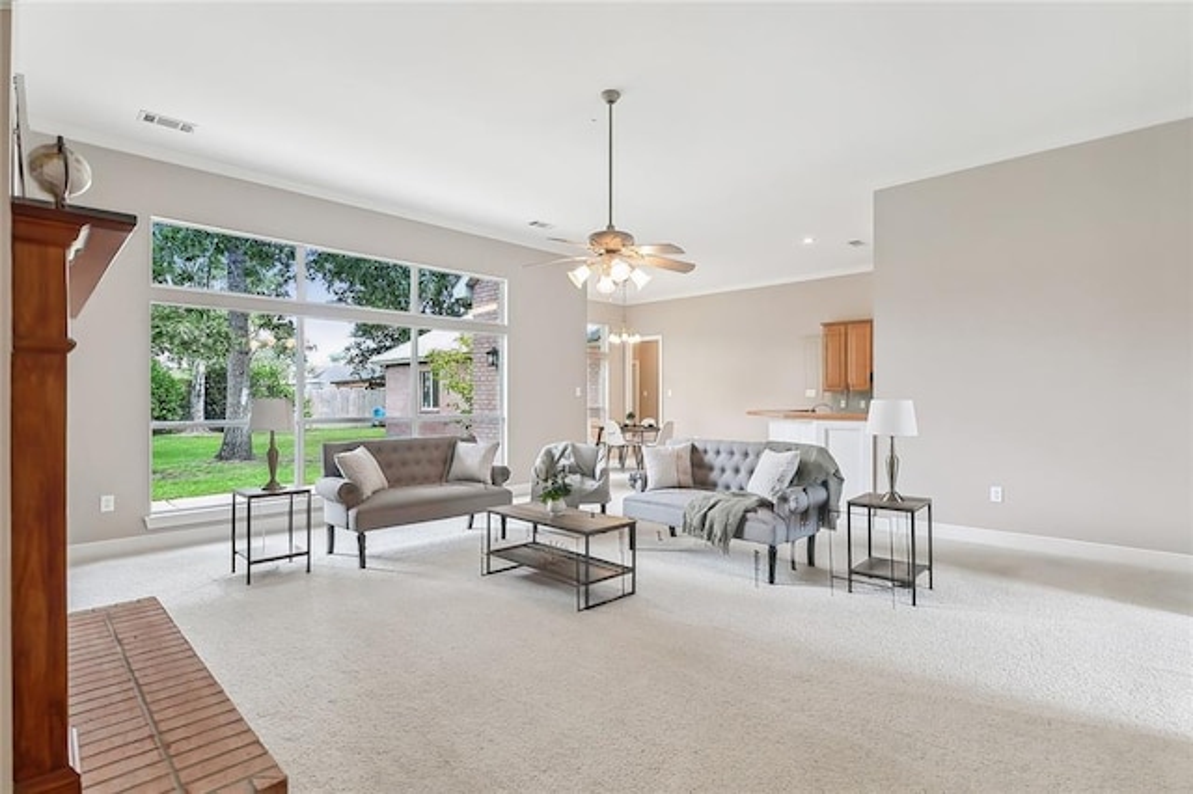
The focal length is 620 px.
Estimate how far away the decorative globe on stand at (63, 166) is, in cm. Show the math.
Endpoints: (40, 144), (77, 197)
Real span ≈ 12.8 cm
Span in pixels = sqrt((77 - 40)^2 + (197 - 144)^2) = 65 px
Distance = focal length * real span / span in pixels = 620 * 12.8 / 65 = 122.1 cm
